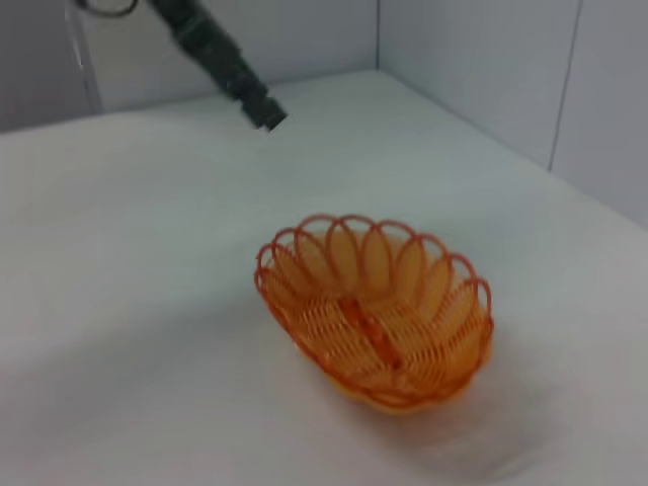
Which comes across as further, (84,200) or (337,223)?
(84,200)

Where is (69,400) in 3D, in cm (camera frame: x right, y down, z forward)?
(-16.4, 9.8, 38.8)

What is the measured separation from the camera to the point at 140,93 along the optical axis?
0.823m

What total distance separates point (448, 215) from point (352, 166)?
0.136 metres

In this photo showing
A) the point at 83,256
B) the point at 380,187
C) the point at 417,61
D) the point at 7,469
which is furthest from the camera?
the point at 417,61

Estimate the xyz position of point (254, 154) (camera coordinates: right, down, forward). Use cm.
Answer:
(-8.5, -10.1, 68.7)

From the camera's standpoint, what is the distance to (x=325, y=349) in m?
0.394

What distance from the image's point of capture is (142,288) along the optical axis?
483 millimetres

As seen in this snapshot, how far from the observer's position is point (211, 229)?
55.4 centimetres

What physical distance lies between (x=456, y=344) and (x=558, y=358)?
0.068 meters

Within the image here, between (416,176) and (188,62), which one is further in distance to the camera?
(188,62)

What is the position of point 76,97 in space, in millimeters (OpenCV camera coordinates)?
(-393, -227, 956)

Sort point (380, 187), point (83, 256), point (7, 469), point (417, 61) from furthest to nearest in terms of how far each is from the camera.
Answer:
point (417, 61) > point (380, 187) > point (83, 256) > point (7, 469)

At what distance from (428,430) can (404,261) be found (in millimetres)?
132

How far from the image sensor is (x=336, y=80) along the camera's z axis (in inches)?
35.07

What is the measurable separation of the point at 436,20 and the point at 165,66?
0.355 metres

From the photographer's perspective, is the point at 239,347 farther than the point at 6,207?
No

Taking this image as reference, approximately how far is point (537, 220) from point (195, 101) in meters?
0.505

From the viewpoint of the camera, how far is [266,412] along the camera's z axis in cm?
37.0

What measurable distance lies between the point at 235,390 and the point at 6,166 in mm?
466

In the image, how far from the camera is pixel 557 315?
43.1 cm

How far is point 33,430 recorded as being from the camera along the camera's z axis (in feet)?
1.210

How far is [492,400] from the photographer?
36.9cm
